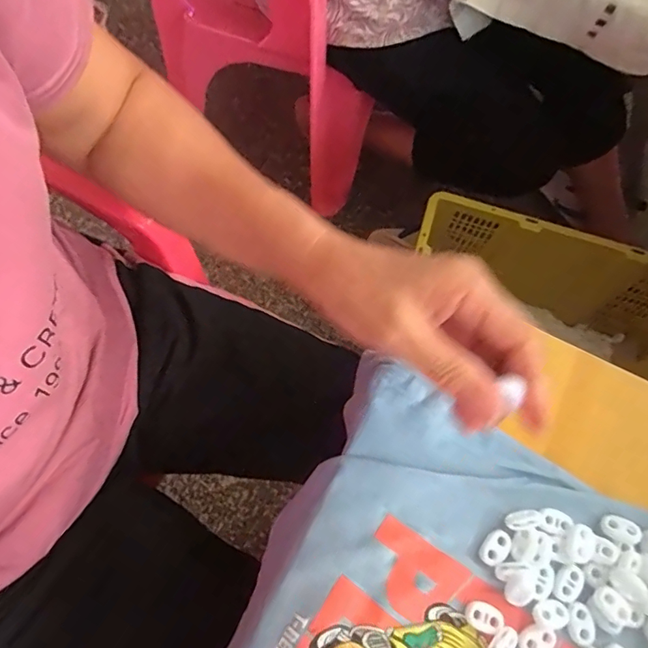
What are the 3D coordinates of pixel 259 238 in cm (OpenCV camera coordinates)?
(-3.9, -5.2, 29.8)

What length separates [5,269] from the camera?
22.3 centimetres

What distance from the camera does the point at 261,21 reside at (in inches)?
28.97

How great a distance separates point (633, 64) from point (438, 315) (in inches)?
21.83

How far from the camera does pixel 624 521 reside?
307 mm

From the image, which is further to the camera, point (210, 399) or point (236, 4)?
point (236, 4)

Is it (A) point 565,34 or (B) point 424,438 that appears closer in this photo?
(B) point 424,438

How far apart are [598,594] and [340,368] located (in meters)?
0.28

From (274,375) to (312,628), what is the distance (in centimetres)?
26.4

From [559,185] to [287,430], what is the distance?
33.91 inches

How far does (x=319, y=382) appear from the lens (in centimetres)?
50.9

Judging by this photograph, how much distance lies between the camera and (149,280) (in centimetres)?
46.5

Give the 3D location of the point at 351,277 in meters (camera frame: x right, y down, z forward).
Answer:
(0.014, -0.024, 0.257)

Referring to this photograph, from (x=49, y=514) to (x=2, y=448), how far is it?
5.01 inches

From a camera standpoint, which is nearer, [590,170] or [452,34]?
[452,34]

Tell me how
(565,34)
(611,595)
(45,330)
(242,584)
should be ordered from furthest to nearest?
(565,34), (242,584), (611,595), (45,330)

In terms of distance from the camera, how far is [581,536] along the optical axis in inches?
11.90

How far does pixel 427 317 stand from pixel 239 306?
29.6 cm

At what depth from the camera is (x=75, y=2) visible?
0.892 ft

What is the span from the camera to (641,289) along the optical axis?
794mm

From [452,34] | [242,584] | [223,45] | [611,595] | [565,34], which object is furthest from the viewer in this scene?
[223,45]

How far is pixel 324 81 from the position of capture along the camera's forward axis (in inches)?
28.01

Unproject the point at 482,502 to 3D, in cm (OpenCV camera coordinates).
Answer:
(10.1, 11.5, 31.3)
